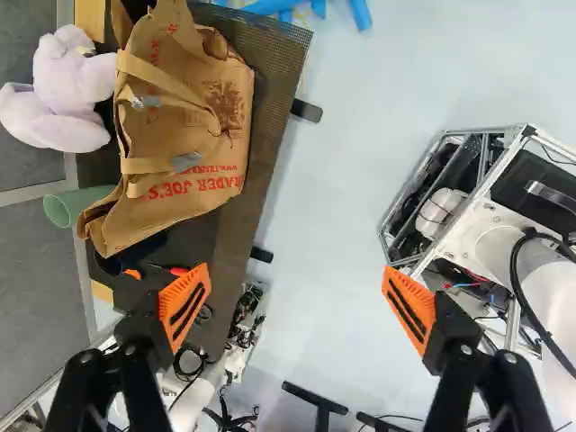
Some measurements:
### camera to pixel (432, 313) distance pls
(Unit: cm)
About 12 cm

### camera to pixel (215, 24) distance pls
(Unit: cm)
About 45 cm

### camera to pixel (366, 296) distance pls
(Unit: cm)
About 136 cm

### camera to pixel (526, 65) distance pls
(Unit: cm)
About 79 cm

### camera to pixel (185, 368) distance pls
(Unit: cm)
About 114 cm

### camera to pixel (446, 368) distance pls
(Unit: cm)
About 9 cm

